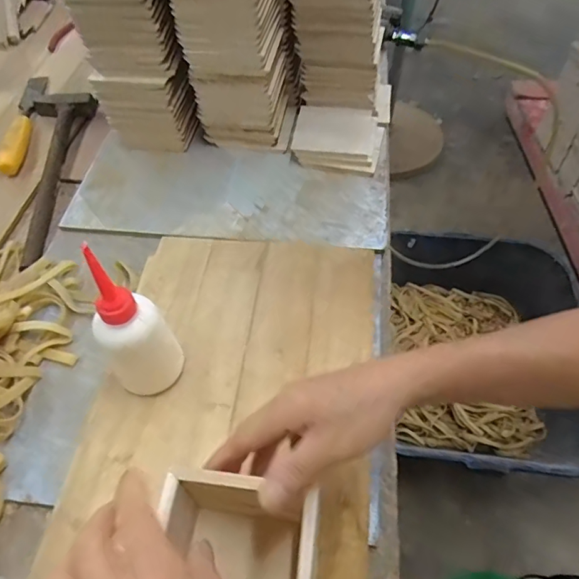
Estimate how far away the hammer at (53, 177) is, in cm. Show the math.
Edges: (44, 94), (30, 265)
Actual span across the view ≈ 22.8 cm
Span in pixels = √((44 - 30)² + (265 - 94)²) = 172 px
Focal length ≈ 480 px
Distance from the camera = focal length × actual span / span in pixels = 480 × 22.8 / 172 = 63.6 cm
